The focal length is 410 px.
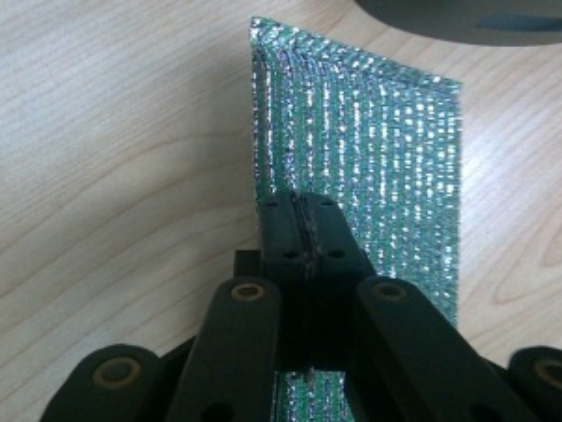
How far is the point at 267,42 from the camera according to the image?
125mm

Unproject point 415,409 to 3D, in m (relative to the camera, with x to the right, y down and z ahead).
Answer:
(0.017, 0.026, 0.053)

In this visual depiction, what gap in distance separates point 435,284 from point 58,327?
0.14 m

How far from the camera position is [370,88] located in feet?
0.47

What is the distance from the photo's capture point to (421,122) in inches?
5.96

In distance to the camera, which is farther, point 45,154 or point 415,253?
point 415,253

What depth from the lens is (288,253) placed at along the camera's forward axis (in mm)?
85

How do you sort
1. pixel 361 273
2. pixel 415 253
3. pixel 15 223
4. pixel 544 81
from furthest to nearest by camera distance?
pixel 544 81
pixel 415 253
pixel 15 223
pixel 361 273

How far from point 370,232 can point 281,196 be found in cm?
4.4

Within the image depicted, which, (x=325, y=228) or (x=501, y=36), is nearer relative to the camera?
(x=325, y=228)

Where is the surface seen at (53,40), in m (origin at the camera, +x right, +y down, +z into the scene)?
(-0.075, -0.056, 0.129)

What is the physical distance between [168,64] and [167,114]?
1.7 centimetres

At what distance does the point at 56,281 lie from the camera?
0.436 feet

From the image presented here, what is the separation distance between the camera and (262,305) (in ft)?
0.23

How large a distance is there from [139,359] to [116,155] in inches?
3.68

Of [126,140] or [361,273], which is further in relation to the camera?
[126,140]

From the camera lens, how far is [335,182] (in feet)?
0.45

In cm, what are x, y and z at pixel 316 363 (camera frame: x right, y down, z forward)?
(0.7, 3.2, 8.5)

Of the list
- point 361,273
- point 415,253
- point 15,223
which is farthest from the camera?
point 415,253

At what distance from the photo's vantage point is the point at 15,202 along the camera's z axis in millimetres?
129

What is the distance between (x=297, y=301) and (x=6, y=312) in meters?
0.11

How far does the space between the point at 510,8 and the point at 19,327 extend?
194mm

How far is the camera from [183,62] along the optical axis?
0.14 m
